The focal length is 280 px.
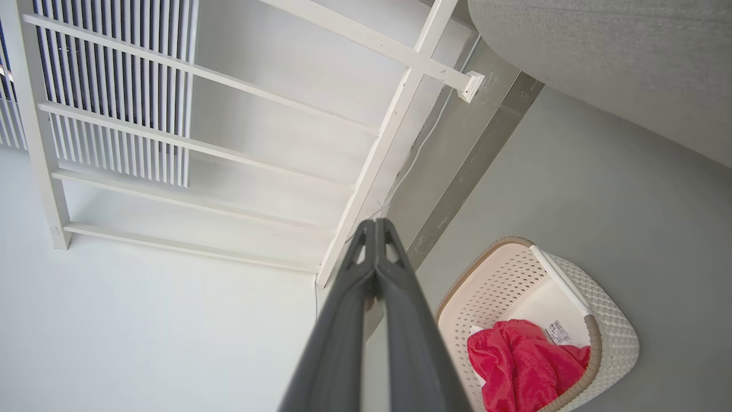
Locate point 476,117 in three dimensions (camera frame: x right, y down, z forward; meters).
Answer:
(0.262, -0.212, 0.660)

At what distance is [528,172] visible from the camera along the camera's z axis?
55.3 cm

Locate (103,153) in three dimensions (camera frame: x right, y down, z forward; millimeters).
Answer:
(-675, -138, 700)

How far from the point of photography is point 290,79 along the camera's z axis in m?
0.739

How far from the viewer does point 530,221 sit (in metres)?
0.526

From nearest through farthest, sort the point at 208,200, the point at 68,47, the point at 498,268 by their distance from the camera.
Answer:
1. the point at 498,268
2. the point at 68,47
3. the point at 208,200

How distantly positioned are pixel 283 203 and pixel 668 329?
0.907 meters

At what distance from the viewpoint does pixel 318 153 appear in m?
0.858

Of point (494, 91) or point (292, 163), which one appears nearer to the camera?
point (494, 91)

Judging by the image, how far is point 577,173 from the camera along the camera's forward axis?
18.28 inches

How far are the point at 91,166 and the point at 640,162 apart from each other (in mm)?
1199

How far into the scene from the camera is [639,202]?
375 millimetres

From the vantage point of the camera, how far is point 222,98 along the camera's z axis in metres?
0.733

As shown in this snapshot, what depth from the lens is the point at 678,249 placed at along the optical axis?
1.069 feet

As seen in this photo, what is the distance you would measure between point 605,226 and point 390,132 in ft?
1.672

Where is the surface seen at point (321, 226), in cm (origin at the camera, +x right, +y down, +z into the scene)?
(-16.0, 7.2, 102.0)

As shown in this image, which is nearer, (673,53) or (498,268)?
(673,53)

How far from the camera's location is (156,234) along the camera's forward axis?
90.6 cm

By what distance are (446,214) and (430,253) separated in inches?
4.68

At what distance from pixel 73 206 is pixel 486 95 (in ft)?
3.917

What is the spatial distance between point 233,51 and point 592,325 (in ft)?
2.840

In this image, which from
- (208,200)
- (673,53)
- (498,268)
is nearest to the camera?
(673,53)

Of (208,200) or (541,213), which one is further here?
(208,200)
